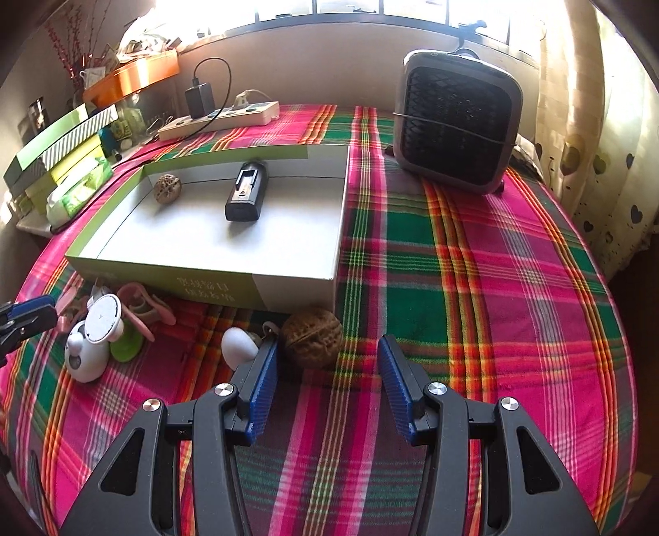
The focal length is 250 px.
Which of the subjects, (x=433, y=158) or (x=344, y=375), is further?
(x=433, y=158)

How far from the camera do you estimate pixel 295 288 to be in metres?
0.12

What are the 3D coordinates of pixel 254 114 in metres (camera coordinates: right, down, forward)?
(-0.119, -0.264, 0.341)

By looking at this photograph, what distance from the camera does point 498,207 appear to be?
206mm

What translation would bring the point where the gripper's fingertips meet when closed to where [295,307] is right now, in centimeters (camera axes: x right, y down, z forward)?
(-1.8, -2.0, 0.2)

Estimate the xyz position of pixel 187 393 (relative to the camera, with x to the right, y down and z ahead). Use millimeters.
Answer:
(-76, 63, 111)

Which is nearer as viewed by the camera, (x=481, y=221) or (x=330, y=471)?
(x=330, y=471)

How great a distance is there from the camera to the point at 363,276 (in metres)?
0.16

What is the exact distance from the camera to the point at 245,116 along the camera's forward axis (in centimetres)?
34.4

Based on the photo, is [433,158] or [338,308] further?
[433,158]

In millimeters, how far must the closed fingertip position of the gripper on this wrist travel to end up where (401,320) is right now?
42

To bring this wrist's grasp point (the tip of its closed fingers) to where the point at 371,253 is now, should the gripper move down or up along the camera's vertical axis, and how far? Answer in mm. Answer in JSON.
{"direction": "up", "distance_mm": 52}

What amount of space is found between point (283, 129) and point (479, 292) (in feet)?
1.13

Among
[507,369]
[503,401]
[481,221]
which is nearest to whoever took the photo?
[503,401]

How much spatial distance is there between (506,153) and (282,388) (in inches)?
9.69

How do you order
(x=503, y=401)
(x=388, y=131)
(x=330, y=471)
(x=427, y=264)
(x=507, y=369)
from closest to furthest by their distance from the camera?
1. (x=503, y=401)
2. (x=330, y=471)
3. (x=507, y=369)
4. (x=427, y=264)
5. (x=388, y=131)

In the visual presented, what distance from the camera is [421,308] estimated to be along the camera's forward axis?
141 mm

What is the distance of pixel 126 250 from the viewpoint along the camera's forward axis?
7.06 inches

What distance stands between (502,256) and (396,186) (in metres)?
0.11

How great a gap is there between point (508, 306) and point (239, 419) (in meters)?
0.17

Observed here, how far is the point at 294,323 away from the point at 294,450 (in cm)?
6.1

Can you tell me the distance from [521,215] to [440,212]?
10.6cm

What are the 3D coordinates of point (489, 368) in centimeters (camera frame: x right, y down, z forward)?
(9.1, 5.1, 11.4)

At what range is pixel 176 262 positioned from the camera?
16.8 centimetres

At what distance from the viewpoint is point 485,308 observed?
0.452 ft

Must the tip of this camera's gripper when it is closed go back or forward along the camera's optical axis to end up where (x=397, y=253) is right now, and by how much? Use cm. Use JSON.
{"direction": "forward", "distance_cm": 3.8}

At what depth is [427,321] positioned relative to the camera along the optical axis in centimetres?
13.5
